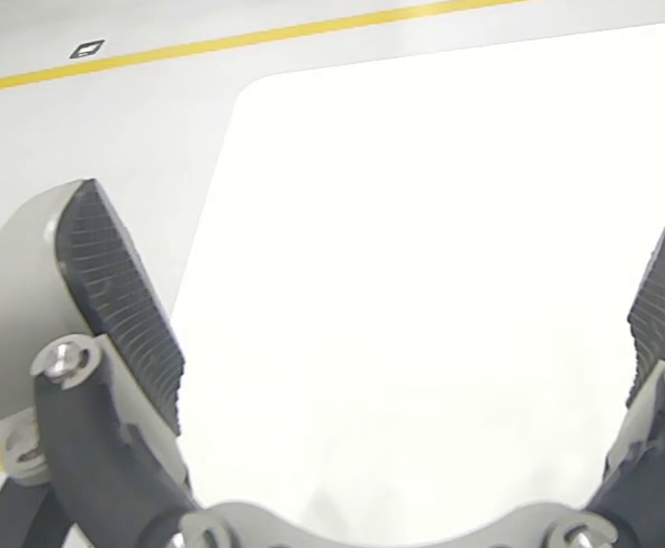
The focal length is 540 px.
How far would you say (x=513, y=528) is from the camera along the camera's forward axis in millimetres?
65

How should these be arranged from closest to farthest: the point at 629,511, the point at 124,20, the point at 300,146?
the point at 629,511 → the point at 300,146 → the point at 124,20

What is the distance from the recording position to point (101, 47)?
2208 millimetres

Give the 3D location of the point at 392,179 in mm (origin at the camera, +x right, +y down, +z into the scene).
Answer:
(38, -61, 342)

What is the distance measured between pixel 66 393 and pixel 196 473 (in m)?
0.20

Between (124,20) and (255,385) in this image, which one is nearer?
(255,385)

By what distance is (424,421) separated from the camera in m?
0.25

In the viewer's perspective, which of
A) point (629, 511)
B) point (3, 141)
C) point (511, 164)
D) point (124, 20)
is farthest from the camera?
point (124, 20)

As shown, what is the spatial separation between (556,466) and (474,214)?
0.473 feet

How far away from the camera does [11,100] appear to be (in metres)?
2.10

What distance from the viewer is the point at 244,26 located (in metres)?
2.06

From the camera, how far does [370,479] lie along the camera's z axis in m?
0.24

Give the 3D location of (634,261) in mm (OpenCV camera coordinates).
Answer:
(157, -5, 266)

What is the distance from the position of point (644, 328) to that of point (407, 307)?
183 mm

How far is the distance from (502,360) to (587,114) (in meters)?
0.19

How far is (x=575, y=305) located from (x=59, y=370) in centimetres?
23.9

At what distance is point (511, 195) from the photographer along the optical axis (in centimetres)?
31.1

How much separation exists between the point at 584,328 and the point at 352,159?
0.609ft

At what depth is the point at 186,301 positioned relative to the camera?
321mm

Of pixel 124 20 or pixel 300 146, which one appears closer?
pixel 300 146

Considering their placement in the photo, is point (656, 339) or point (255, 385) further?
point (255, 385)

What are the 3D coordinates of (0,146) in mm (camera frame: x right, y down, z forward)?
(-1130, -433, 1903)

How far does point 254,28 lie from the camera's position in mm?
2027
